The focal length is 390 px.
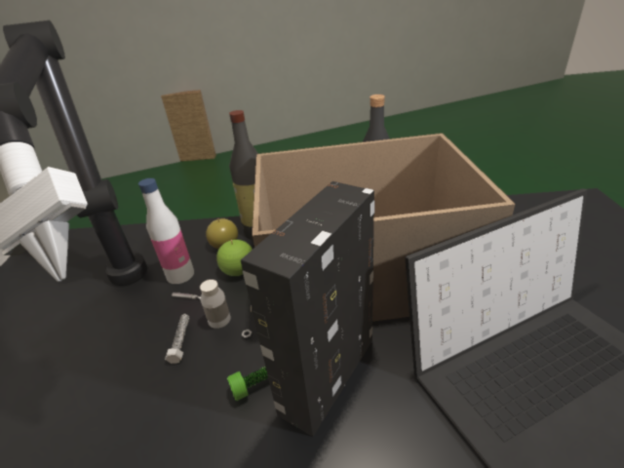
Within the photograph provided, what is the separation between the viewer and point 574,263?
0.67 m

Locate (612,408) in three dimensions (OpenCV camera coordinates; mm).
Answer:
(414, 239, 535)

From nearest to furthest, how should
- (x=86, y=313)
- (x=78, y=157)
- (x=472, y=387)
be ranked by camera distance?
(x=472, y=387) → (x=78, y=157) → (x=86, y=313)

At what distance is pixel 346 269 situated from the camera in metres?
0.49

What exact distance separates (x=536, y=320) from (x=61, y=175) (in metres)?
0.76

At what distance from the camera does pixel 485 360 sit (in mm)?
611

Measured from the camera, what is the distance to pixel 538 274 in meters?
0.64

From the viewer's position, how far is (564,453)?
492 millimetres

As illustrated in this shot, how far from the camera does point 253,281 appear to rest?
0.41m

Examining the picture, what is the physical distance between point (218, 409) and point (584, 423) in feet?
1.68

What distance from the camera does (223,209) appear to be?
2898mm

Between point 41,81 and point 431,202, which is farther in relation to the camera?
point 431,202

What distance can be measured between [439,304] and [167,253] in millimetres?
533

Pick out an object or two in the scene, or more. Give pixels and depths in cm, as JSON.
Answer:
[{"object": "bolt", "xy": [177, 341], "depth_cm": 68.2}, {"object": "box", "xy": [314, 300], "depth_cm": 43.6}, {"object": "laptop", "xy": [519, 343], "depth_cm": 63.1}, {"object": "bottle", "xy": [243, 171], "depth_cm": 84.1}]

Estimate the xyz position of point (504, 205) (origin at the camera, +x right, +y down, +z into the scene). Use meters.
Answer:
(0.292, -0.044, 0.590)

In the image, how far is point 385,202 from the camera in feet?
2.99

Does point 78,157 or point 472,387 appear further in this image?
point 78,157

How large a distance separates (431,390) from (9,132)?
689 mm
